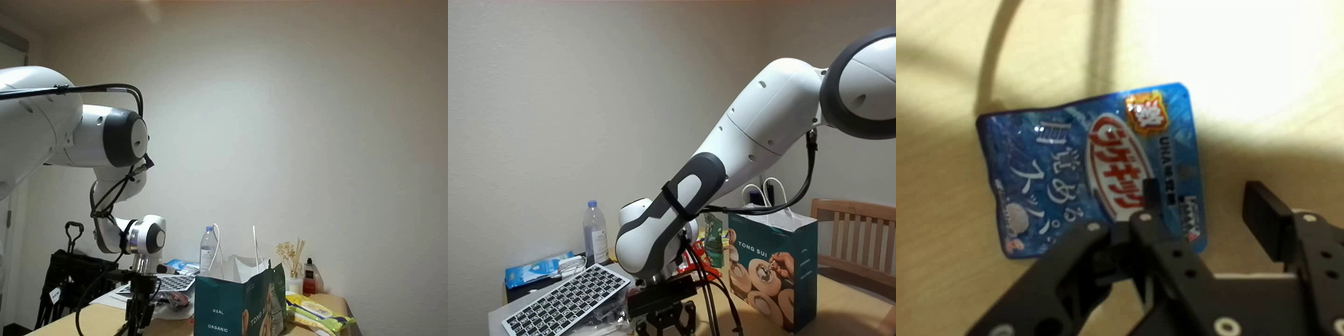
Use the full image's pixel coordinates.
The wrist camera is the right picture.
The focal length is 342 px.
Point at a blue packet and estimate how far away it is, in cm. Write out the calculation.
Position in the image: (1068, 173)
Edge pixels: (995, 199), (1198, 166)
Size in the image = sqrt((1198 - 995)**2 + (199 - 166)**2) = 206 px
Real size ~ 11.5 cm
Distance = focal length * real size / size in the image = 342 * 11.5 / 206 = 19.1 cm
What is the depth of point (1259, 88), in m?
0.166
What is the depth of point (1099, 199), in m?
0.183
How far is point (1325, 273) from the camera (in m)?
0.089
